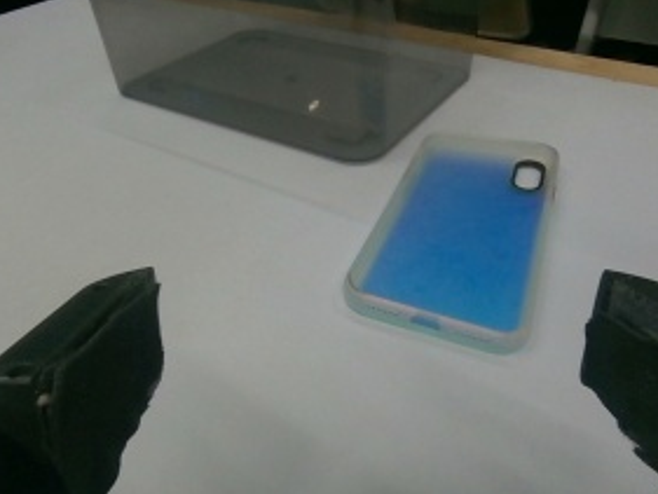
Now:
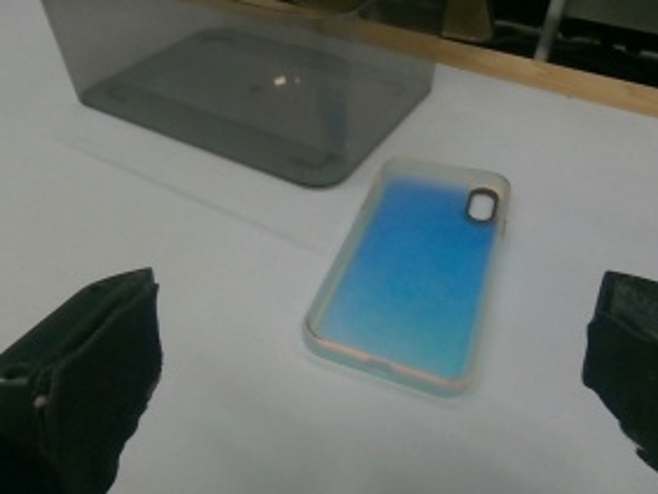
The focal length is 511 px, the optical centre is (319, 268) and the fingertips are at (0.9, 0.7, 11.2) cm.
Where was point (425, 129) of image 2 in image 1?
[465, 110]
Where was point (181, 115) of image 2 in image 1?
[219, 103]
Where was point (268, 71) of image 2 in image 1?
[305, 64]
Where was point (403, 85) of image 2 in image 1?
[441, 73]
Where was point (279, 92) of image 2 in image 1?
[316, 81]
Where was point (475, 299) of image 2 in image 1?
[527, 260]
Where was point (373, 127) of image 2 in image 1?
[412, 109]
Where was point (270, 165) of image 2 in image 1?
[308, 143]
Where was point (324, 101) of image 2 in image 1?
[362, 88]
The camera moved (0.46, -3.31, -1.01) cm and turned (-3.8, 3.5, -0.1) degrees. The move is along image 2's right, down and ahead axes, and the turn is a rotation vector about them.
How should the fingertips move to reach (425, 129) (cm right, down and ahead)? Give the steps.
Same point in image 1: (465, 110)
Lens distortion: small
Without the rotation = (465, 110) rotated by (3.8, -3.5, 0.1) degrees = (435, 75)
Disparity in y = 75 - 129 = -54 px
Pixels from centre = 75 - 268 = -193 px
Depth = (focal length × move down - pixels from centre × move ahead) / disparity = (511 × (-3.31) - (-193) × (-1.01)) / (-54) = (-1691.41 - 194.93) / (-54) = -1886.34 / (-54) = 34.9 cm
Right of the camera = (x - centre x) × depth / focal length = (425 - 319) × 34.9 / 511 = 7.2 cm
Down from the camera = (y - centre y) × depth / focal length = (129 - 268) × 34.9 / 511 = -9.5 cm
From the fingertips = (right, down, depth) - fingertips = (7.2, -9.5, 34.9) - (0.9, 0.7, 11.2) = (6.3, -10.2, 23.7) cm
Between the fingers? no
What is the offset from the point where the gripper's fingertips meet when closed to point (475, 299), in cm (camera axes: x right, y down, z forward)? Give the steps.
Same point in image 1: (527, 260)
Lens distortion: small
Without the rotation = (527, 260) rotated by (3.8, -3.5, 0.1) degrees = (492, 227)
Disparity in y = 227 - 299 = -72 px
Pixels from centre = 227 - 268 = -41 px
Depth = (focal length × move down - pixels from centre × move ahead) / disparity = (511 × (-3.31) - (-41) × (-1.01)) / (-72) = (-1691.41 - 41.41) / (-72) = -1732.82 / (-72) = 24.1 cm
Right of the camera = (x - centre x) × depth / focal length = (475 - 319) × 24.1 / 511 = 7.4 cm
Down from the camera = (y - centre y) × depth / focal length = (299 - 268) × 24.1 / 511 = 1.5 cm
From the fingertips = (right, down, depth) - fingertips = (7.4, 1.5, 24.1) - (0.9, 0.7, 11.2) = (6.5, 0.8, 12.9) cm
Between the fingers? no
